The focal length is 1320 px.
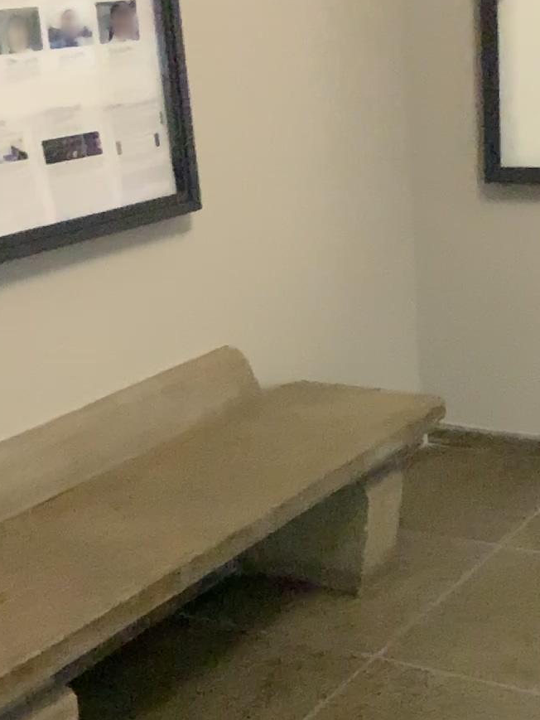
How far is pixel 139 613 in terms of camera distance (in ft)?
8.12

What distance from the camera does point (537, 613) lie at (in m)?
3.14

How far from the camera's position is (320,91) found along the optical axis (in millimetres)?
3823

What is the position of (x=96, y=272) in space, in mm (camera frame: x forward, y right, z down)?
(3102, -396, -198)

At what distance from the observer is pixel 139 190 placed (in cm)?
321

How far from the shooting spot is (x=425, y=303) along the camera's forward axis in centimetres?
435

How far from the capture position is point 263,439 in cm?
318

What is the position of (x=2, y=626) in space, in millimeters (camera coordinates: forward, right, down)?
(2345, -472, 472)

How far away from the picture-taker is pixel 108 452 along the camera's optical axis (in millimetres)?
3090

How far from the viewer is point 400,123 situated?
13.8 ft

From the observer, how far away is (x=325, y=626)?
3180 millimetres
